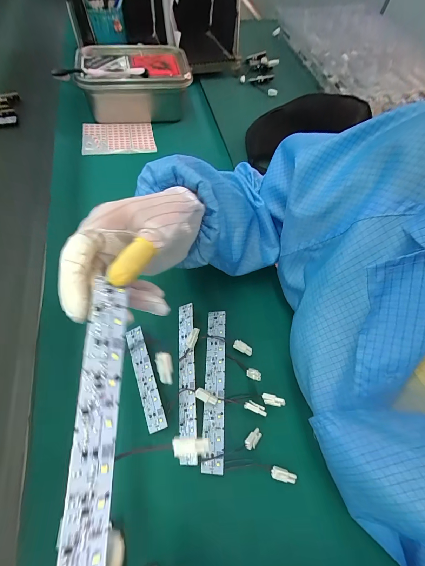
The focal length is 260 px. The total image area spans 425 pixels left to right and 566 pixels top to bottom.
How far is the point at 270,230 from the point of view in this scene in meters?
0.369

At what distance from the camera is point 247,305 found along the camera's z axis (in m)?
0.375

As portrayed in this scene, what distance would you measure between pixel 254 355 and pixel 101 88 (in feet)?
1.906

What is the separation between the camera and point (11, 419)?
16.58 inches

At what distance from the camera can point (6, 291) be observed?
0.435 meters

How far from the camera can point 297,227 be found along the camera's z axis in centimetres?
30.9

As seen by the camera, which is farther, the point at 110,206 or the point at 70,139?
the point at 70,139

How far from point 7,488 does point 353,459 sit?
1.656ft

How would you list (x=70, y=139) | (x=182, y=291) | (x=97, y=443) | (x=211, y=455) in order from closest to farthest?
(x=97, y=443)
(x=211, y=455)
(x=182, y=291)
(x=70, y=139)

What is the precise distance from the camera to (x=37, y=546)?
0.693 feet

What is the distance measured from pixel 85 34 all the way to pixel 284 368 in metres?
0.832

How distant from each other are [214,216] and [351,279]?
13.5 centimetres

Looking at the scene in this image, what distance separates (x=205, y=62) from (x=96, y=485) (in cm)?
88.6

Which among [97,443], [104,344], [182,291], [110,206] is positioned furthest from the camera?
[182,291]

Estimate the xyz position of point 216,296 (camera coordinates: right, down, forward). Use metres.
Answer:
(0.004, 0.022, 0.374)

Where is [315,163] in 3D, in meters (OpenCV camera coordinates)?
(0.102, -0.117, 0.281)

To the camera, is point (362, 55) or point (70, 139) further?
point (362, 55)

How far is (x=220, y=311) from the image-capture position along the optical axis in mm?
369

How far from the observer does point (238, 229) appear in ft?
1.053

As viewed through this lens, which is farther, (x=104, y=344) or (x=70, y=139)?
(x=70, y=139)

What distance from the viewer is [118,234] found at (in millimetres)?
192

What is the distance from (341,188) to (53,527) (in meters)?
0.431

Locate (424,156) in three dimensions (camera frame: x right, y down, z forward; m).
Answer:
(0.157, -0.092, 0.216)
